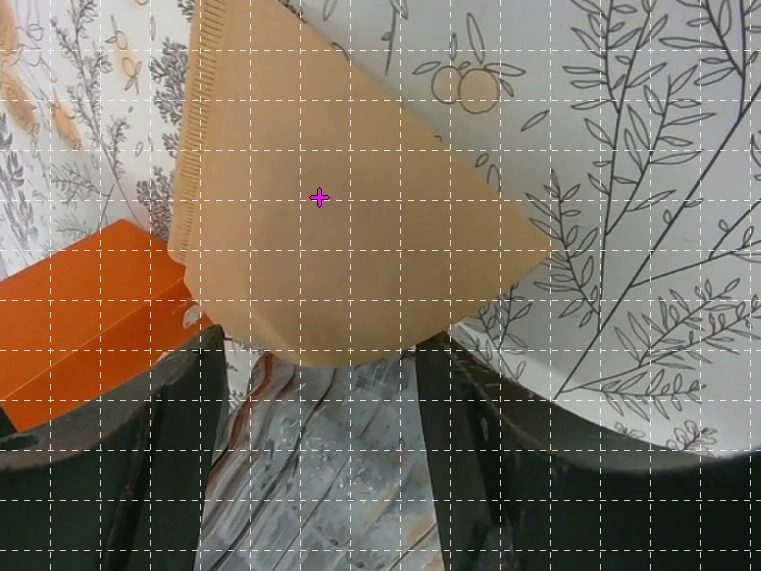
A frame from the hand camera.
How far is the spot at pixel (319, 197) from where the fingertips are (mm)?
It's 38 millimetres.

